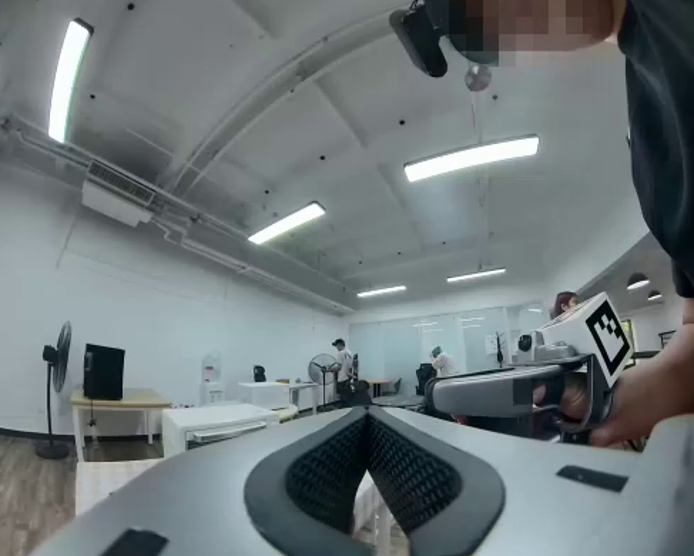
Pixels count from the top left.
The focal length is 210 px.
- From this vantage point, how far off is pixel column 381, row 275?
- Approx. 593.2 cm.
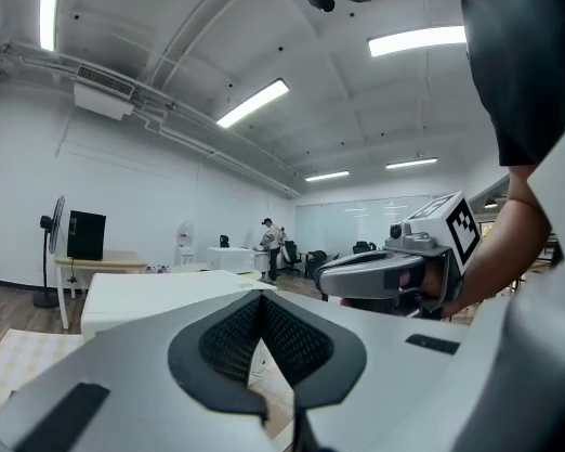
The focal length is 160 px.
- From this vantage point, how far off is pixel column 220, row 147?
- Approx. 321.0 cm.
